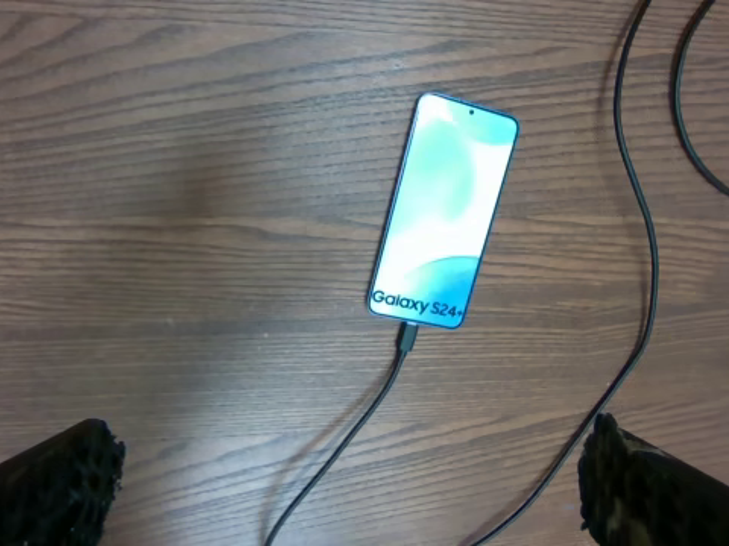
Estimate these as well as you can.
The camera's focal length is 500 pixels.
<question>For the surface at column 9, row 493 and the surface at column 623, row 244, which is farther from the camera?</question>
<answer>The more distant is the surface at column 623, row 244.</answer>
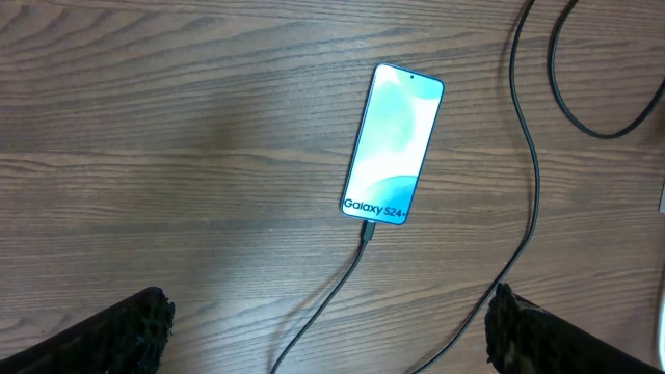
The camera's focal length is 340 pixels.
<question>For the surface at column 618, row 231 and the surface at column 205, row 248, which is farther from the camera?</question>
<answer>The more distant is the surface at column 618, row 231.</answer>
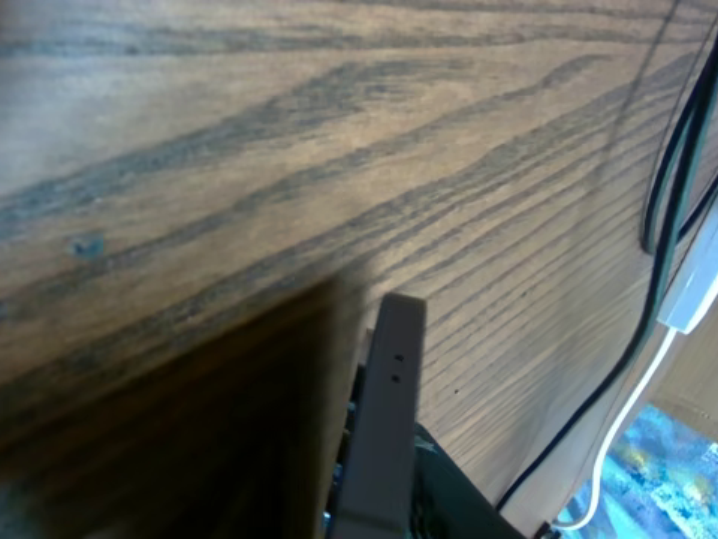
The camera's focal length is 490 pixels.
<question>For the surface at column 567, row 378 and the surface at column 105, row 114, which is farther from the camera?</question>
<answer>The more distant is the surface at column 567, row 378.</answer>
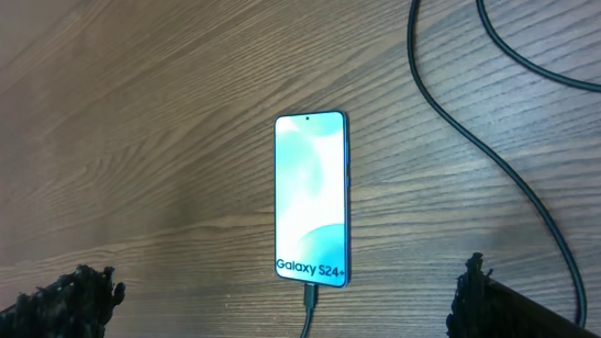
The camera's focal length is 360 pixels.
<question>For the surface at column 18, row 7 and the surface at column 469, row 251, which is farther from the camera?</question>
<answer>The more distant is the surface at column 18, row 7.</answer>
